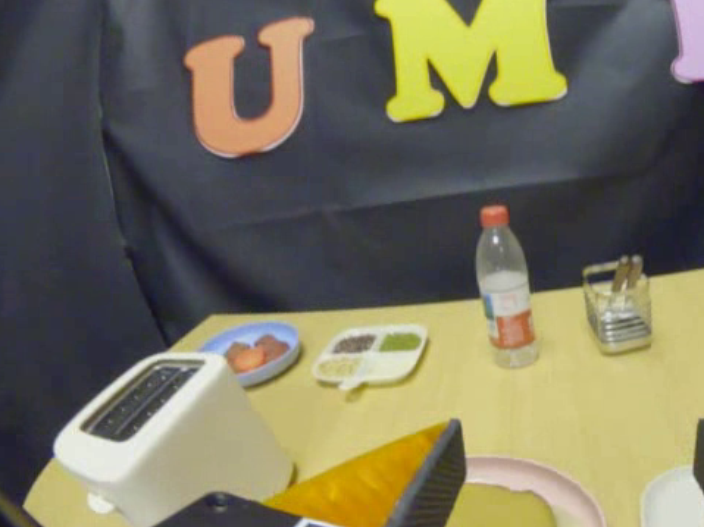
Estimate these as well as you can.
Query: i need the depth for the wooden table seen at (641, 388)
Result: 0.452m
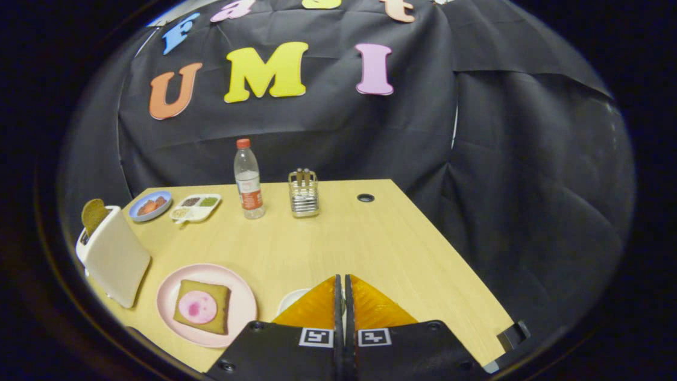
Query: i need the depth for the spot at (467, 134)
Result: 0.718m
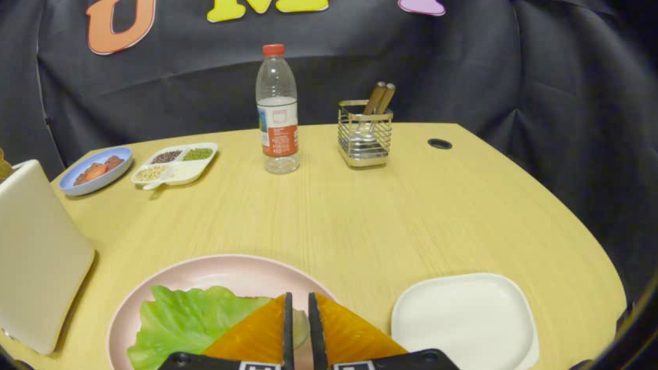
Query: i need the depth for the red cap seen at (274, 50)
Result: 0.316m
